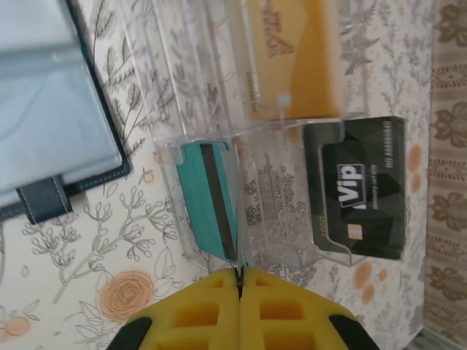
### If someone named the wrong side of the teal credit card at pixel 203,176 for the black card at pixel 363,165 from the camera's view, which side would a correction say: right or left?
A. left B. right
B

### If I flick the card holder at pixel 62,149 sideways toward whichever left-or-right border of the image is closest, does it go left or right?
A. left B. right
A

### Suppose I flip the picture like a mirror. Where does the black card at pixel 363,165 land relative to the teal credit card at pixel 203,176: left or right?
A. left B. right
A

